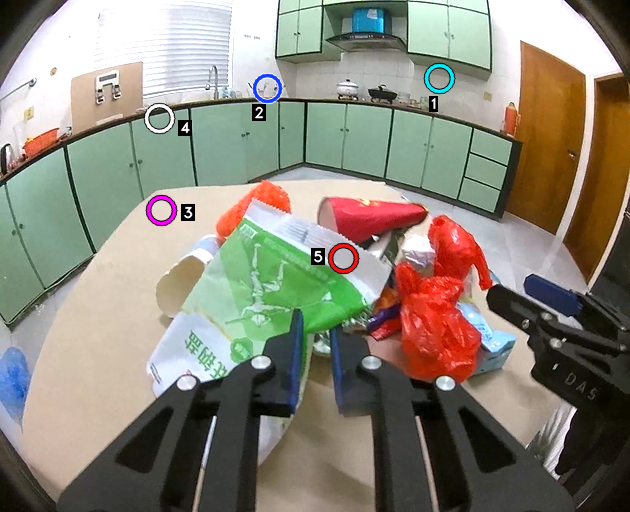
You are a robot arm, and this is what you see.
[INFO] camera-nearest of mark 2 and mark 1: mark 1
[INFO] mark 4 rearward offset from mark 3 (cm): 70
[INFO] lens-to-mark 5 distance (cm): 12
